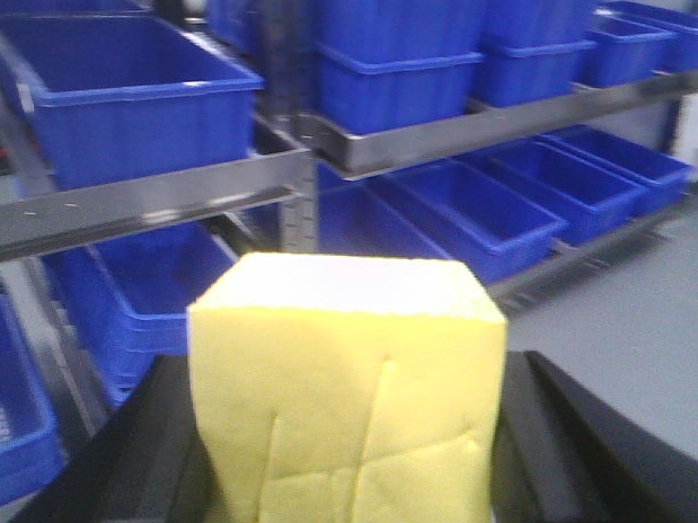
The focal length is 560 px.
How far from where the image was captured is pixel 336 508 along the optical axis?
96 millimetres

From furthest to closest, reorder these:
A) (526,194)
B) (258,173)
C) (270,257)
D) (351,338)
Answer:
(526,194), (258,173), (270,257), (351,338)

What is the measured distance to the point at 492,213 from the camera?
204.1 centimetres

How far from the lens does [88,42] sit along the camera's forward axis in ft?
3.552

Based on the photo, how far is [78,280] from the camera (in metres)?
1.233

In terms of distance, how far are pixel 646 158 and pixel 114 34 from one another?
78.20 inches

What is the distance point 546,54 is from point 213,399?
155.8 cm

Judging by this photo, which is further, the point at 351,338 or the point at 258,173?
the point at 258,173

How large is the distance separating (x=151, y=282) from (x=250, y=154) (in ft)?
1.925

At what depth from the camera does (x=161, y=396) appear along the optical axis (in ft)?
0.330

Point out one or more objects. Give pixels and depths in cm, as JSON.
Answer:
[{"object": "shelf", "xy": [142, 203], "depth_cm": 97.9}, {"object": "yellow foam block", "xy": [346, 382], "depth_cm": 9.0}]

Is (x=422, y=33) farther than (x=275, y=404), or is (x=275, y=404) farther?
(x=422, y=33)

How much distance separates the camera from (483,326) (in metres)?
0.090

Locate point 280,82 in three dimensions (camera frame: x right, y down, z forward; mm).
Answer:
(-134, -349, 1076)

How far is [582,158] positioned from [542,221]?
1.294 feet

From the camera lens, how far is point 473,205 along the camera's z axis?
208.1 cm

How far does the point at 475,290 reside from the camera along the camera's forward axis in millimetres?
106

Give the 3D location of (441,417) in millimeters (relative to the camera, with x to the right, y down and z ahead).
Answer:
(15, 26, 94)
